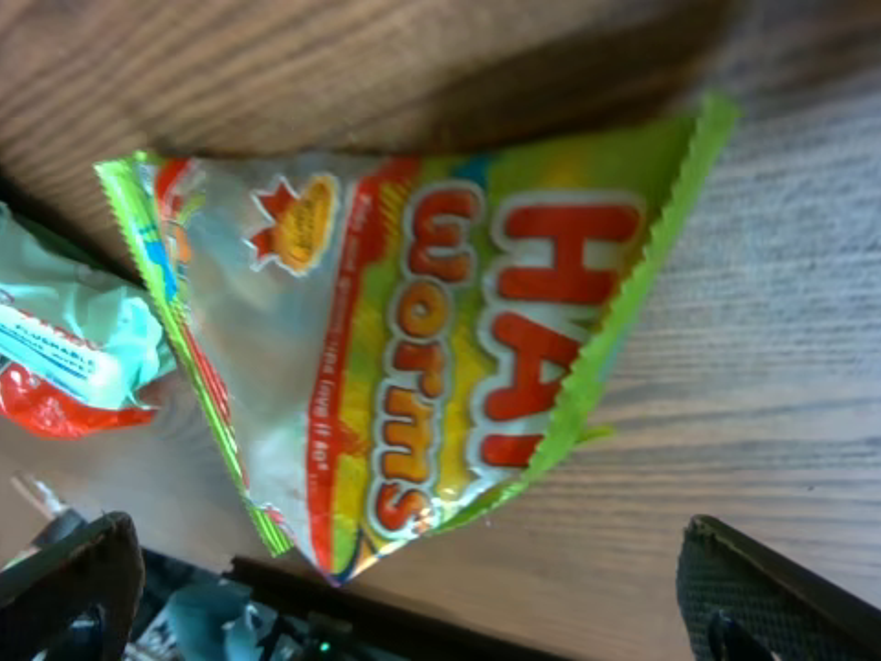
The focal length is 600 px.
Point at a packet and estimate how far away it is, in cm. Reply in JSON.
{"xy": [397, 294], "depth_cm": 11.7}
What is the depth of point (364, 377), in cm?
11.9
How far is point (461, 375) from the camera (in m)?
0.108
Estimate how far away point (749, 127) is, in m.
0.107
